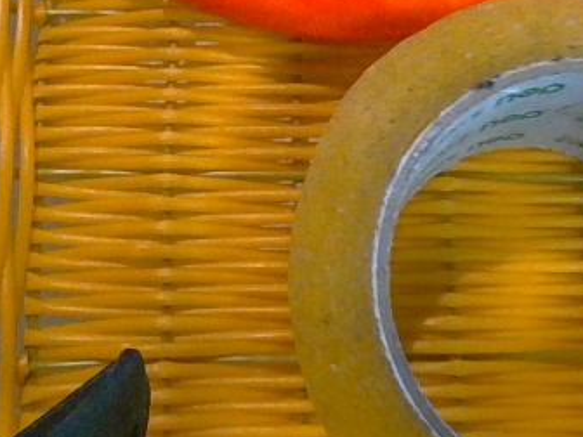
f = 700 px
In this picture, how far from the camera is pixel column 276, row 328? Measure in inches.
6.4in

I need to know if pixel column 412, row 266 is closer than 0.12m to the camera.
no

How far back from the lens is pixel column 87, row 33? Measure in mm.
181mm

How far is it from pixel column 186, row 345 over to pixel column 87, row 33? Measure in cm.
8.3cm

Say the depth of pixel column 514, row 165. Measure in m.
0.167m

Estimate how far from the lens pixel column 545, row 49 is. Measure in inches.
4.8in

